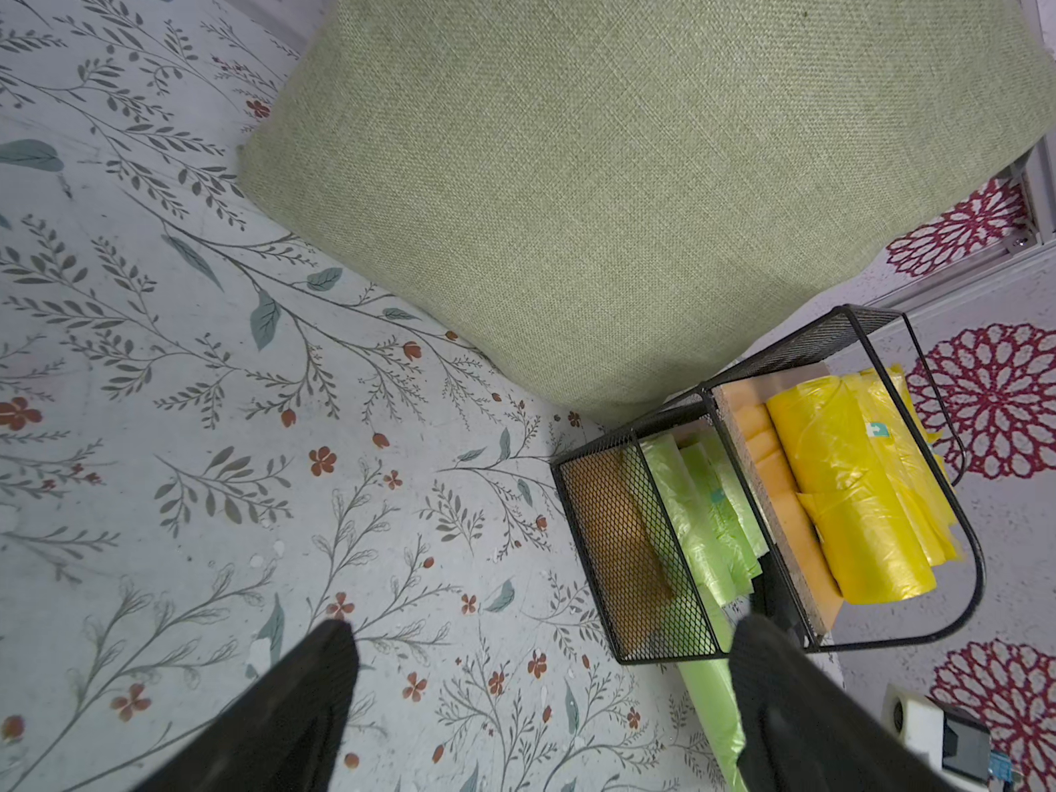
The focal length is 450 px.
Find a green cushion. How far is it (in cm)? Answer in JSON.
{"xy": [606, 172], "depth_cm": 22.8}
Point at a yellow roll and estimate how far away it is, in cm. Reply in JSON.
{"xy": [873, 548], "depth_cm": 26.9}
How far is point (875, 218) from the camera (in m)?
0.28
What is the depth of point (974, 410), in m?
0.63
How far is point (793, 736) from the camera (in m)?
0.08
